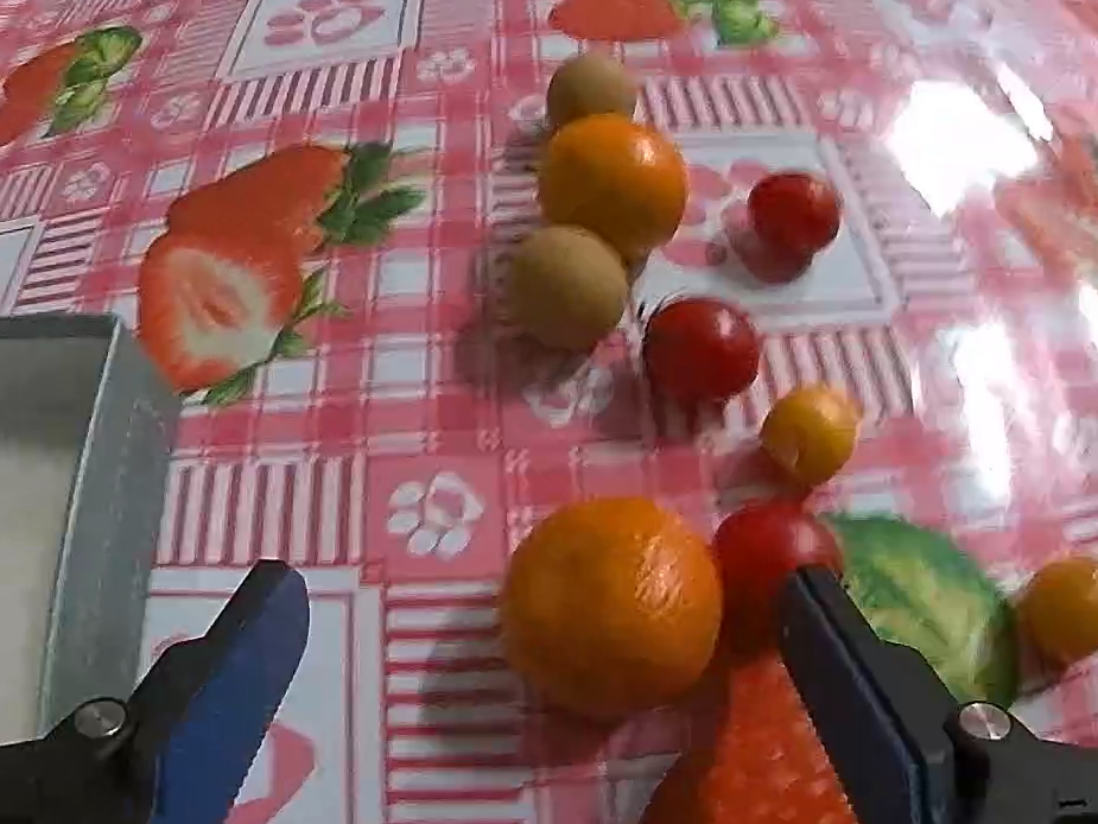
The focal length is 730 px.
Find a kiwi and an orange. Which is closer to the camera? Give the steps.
Kiwi: pixel (566, 284), depth ≈ 15.3 cm
Orange: pixel (613, 594), depth ≈ 10.8 cm
Compare the depths: 10.8 < 15.3
Closer to the camera: orange
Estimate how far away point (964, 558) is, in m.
0.14
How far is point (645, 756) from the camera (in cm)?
12.2
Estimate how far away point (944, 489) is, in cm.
14.5
